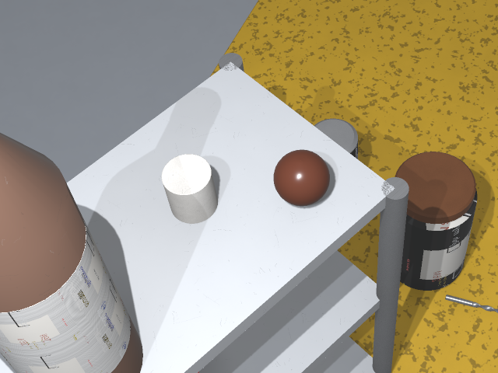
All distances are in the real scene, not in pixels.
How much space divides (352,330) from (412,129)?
396 mm

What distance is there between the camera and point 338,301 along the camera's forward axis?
763 mm

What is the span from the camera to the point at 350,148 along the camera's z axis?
0.911 meters

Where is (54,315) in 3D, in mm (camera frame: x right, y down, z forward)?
(-99, 66, 446)

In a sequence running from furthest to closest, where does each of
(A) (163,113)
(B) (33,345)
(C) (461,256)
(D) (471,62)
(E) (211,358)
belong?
1. (D) (471,62)
2. (C) (461,256)
3. (A) (163,113)
4. (E) (211,358)
5. (B) (33,345)

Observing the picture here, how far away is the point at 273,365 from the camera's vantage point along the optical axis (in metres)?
0.735

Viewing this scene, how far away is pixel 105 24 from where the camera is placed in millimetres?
2445

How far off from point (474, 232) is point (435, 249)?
134 mm

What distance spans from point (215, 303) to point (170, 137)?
0.149 meters

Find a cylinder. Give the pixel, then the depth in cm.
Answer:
(190,188), 59.9 cm

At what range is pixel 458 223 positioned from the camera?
84.8 cm

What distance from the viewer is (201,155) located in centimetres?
66.1

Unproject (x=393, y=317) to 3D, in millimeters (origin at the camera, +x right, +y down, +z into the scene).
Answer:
(129, 117, 784)

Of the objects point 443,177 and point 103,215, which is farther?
point 443,177

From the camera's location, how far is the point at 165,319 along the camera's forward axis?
0.587 meters

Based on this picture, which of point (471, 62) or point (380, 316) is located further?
point (471, 62)

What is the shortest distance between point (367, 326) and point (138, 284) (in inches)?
15.78

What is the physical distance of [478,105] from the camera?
109.3 cm
